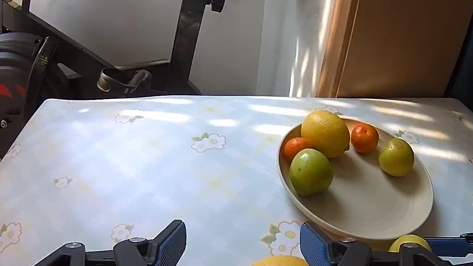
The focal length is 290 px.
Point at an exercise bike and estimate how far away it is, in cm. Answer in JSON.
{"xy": [29, 63], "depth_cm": 61.8}
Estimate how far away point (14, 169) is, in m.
0.31
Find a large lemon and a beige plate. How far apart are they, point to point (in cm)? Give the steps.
Large lemon: pixel (326, 131), depth ≈ 32.7 cm
Beige plate: pixel (369, 204), depth ≈ 30.7 cm
Offset across the image ≈ 9.5 cm
Depth offset = 32.7 - 30.7 = 2.0 cm
Distance = √(offset across the image² + depth offset²) = √(9.5² + 2.0²) = 9.7 cm
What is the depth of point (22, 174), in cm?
30.6
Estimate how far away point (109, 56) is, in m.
0.95
